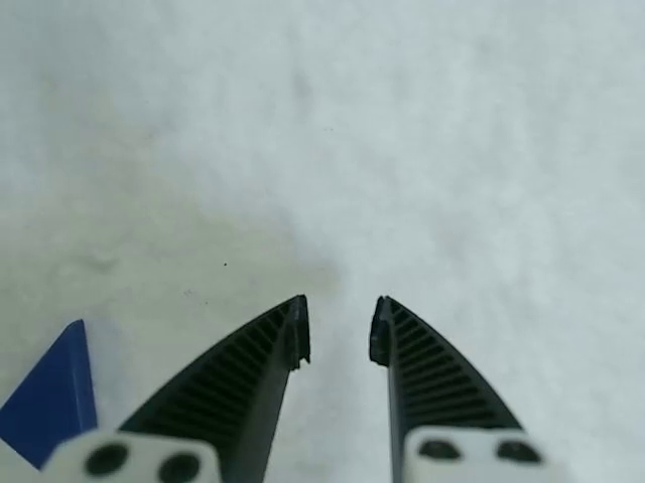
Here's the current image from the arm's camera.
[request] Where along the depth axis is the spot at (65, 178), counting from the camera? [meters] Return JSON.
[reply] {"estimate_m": 0.146}
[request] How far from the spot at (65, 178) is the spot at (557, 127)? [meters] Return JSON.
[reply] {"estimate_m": 0.154}
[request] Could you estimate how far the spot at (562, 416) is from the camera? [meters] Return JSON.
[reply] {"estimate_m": 0.148}
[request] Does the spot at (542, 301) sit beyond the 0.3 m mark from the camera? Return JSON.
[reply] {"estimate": false}
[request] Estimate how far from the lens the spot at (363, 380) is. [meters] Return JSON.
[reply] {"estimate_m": 0.150}
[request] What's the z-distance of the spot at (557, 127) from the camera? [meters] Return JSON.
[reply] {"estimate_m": 0.136}
